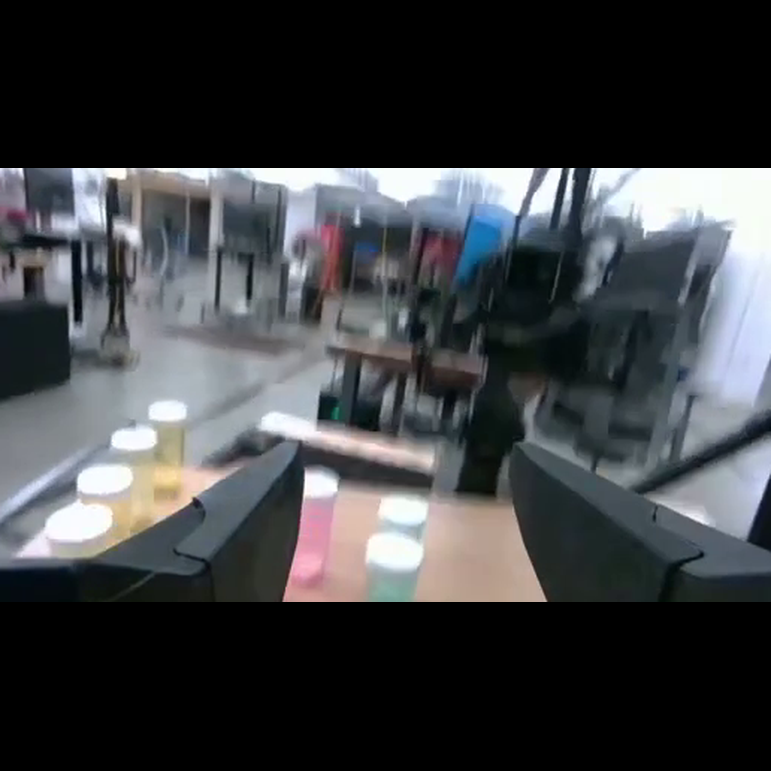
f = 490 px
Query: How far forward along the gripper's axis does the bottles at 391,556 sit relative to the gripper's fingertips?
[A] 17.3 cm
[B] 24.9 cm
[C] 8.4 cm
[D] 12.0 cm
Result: [C]
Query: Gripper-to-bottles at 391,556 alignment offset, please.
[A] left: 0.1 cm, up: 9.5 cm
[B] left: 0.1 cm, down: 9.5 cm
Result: [B]
